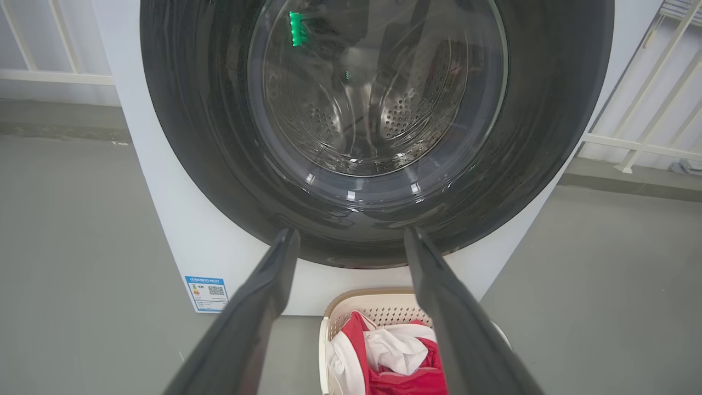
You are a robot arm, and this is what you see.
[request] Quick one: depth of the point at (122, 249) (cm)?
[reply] The depth is 65.6 centimetres.
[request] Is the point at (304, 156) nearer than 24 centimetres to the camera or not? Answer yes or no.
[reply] no
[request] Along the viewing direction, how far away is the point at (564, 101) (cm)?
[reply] Its depth is about 30.8 centimetres.
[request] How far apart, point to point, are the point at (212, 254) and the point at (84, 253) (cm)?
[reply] Somewhere around 41.7 centimetres.
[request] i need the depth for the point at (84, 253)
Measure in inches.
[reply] Approximately 24.7 inches.
